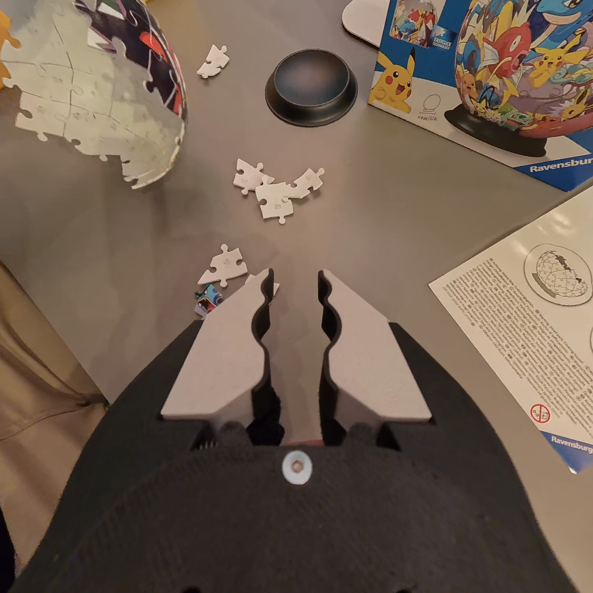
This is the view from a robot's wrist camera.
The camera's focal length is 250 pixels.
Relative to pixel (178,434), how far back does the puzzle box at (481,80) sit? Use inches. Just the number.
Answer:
4.8
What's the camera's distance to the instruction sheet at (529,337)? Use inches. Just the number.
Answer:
7.2
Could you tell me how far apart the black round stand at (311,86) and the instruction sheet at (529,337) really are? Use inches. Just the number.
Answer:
11.1
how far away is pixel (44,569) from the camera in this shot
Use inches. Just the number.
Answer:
1.6
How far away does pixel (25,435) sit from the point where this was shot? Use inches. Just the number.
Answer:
7.4
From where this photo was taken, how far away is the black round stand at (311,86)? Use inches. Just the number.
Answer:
9.3
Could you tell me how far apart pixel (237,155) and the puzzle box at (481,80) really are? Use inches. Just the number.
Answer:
7.8
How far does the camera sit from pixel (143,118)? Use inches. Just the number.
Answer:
6.2
